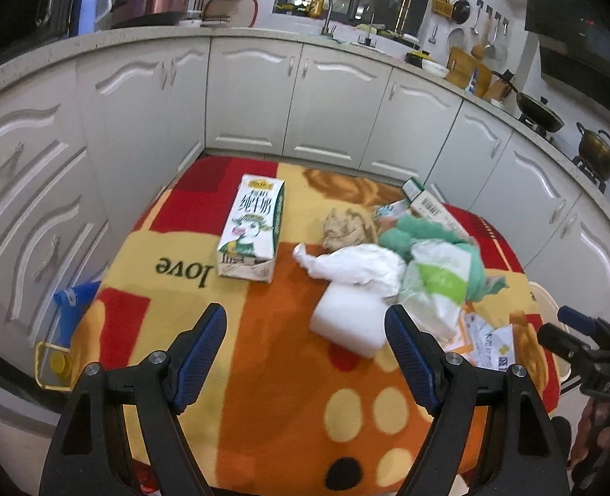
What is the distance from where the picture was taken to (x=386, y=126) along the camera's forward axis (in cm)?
119.0

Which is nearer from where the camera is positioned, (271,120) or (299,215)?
(299,215)

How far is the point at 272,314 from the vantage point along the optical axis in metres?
0.20

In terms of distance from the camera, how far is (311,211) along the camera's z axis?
0.30 meters

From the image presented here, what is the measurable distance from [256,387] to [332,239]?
0.14 metres

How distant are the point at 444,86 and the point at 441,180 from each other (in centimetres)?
55.6

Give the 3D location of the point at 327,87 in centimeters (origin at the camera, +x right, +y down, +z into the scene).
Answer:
(11.1, -79.4, 104.7)

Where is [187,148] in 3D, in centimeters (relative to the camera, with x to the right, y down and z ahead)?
(-55.4, -46.7, 101.2)

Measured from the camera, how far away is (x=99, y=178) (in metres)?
0.43

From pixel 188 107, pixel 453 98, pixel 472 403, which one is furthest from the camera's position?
pixel 453 98

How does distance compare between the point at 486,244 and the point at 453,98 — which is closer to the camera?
the point at 486,244

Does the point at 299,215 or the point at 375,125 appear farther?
the point at 375,125

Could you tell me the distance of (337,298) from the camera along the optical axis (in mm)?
183

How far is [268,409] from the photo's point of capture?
143 millimetres

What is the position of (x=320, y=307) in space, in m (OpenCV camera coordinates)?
(0.011, 0.043, 0.178)

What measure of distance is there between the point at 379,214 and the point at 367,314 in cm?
13.7

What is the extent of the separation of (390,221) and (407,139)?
1.25 metres

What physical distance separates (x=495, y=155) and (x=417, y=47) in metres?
1.06

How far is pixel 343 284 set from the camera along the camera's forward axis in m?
0.19

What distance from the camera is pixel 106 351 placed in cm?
13.7

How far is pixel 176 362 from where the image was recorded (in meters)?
0.07

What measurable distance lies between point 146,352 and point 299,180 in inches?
11.23

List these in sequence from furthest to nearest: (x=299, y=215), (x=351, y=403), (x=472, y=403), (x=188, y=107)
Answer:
(x=188, y=107) > (x=299, y=215) > (x=351, y=403) > (x=472, y=403)
